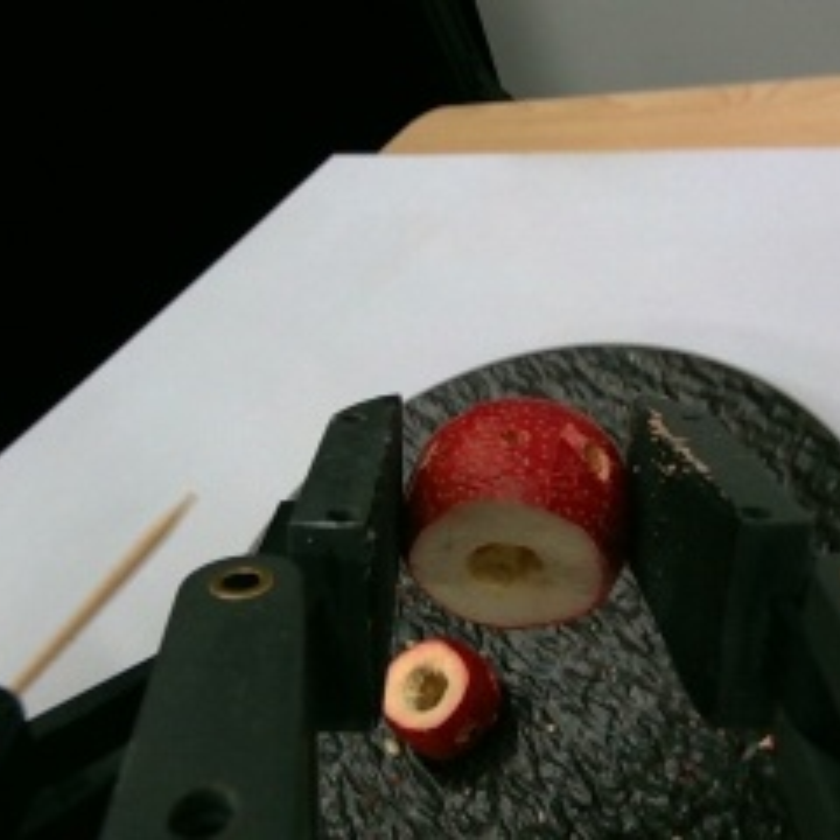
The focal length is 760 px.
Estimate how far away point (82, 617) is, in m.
0.339
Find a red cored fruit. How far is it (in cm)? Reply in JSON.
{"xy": [516, 495], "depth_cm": 8.9}
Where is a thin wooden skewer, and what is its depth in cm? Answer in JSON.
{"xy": [159, 530], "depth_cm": 36.0}
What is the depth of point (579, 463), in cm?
9.4
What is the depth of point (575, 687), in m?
0.198
